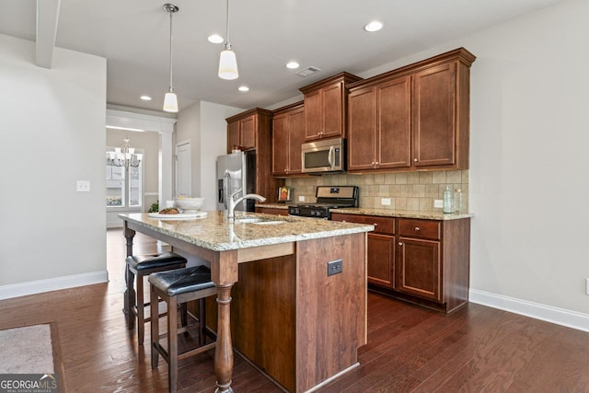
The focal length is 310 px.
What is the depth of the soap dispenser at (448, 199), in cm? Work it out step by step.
Opposite edges: (448, 185), (448, 213)
True size: about 28.3 cm
Size in pixels = 213 - 185 = 28 px
Distance = focal length * true size / size in pixels = 310 * 28.3 / 28 = 313.3 cm
